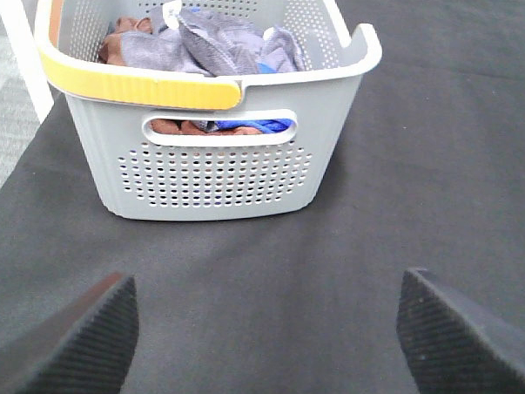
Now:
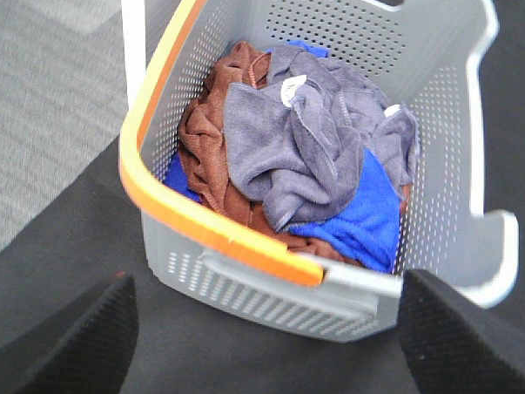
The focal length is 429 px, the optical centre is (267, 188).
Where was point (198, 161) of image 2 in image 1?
hidden
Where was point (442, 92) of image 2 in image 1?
out of view
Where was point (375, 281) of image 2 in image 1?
[279, 77]
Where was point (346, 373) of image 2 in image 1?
[311, 231]
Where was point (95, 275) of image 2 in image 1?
[62, 234]
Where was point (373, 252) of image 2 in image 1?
hidden
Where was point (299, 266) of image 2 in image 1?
[217, 83]
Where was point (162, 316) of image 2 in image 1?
[137, 243]
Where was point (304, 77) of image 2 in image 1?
[178, 1]
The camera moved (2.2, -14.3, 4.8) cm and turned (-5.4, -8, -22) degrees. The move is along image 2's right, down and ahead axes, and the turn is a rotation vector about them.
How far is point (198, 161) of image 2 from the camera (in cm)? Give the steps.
Match in image 1: hidden, so can't triangulate
Depth by eye ≈ 41.5 cm
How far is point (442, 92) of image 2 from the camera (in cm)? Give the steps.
Match in image 1: out of view, so can't triangulate
Depth by eye ≈ 46.7 cm
